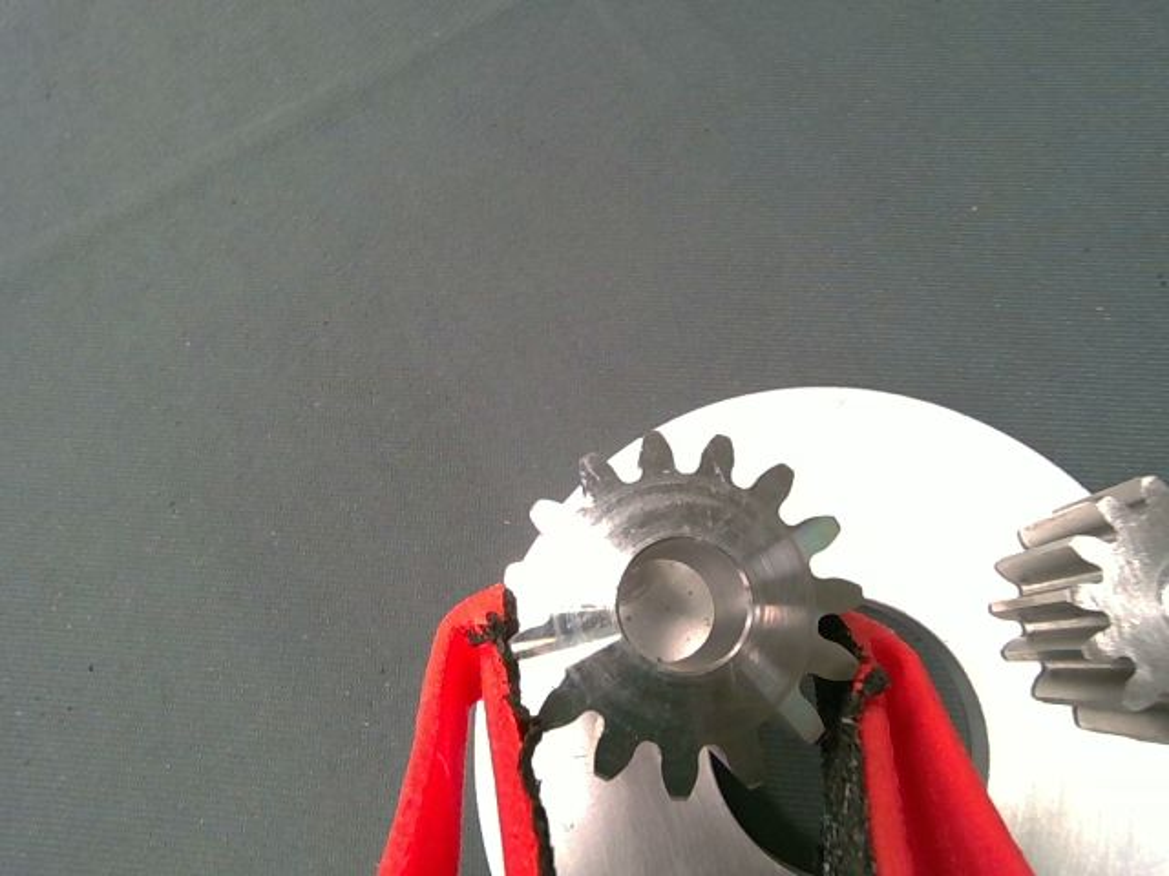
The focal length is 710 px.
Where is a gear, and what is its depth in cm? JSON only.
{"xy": [1089, 575], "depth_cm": 10.8}
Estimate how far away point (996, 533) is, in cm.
13.6
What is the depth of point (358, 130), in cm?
18.6
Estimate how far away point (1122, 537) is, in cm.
10.6
